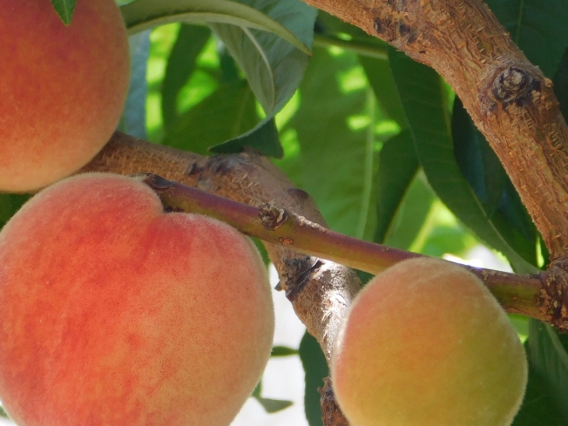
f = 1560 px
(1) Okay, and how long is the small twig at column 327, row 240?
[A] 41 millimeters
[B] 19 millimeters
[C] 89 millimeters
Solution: [C] 89 millimeters
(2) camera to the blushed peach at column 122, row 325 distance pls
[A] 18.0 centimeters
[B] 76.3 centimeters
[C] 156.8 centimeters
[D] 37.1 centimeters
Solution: [D] 37.1 centimeters
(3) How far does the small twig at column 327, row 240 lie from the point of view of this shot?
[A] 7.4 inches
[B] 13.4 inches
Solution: [B] 13.4 inches
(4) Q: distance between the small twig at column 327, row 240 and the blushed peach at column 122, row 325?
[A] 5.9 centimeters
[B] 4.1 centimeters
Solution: [A] 5.9 centimeters
